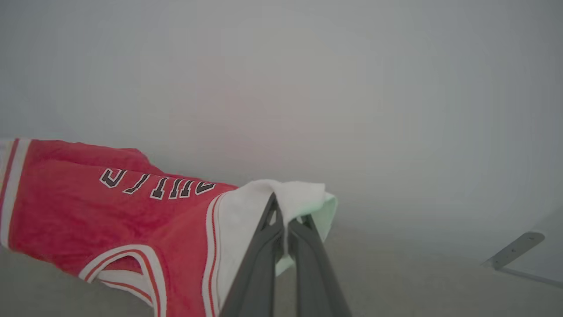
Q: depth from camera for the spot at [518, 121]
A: Around 29 centimetres.
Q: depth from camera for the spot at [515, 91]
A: Around 26 centimetres.
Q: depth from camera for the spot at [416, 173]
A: Around 38 centimetres.
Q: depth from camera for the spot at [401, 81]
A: Around 29 centimetres.
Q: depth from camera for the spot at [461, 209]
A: Around 41 centimetres.
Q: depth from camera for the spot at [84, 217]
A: Around 27 centimetres.
